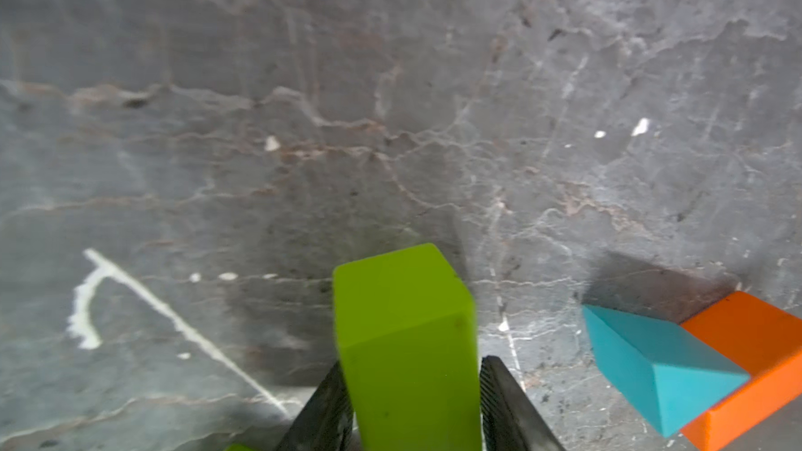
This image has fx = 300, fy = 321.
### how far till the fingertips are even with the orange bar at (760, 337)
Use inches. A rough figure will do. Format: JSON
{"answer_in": 1}

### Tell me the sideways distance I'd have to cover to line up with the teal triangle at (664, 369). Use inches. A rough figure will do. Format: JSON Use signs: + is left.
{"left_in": -3}

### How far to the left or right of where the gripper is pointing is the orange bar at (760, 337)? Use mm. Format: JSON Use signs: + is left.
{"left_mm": -136}

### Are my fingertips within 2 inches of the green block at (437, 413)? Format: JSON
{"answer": true}

